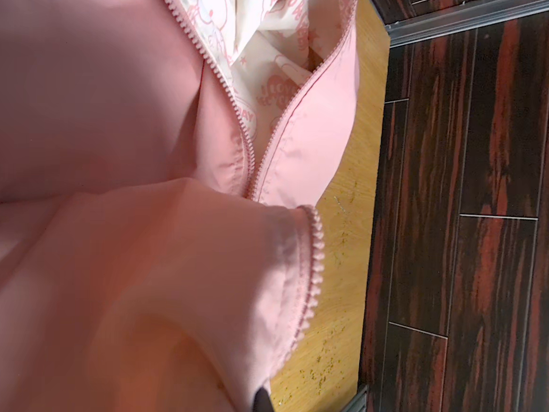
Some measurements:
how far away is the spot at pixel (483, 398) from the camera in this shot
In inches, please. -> About 24.1 inches
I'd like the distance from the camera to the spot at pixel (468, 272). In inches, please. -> About 25.3 inches
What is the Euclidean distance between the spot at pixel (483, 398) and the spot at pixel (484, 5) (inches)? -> About 26.6 inches
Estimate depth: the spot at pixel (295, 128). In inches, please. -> About 11.0 inches
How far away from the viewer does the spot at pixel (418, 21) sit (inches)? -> About 28.1 inches
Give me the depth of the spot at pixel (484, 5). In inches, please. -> About 25.8 inches
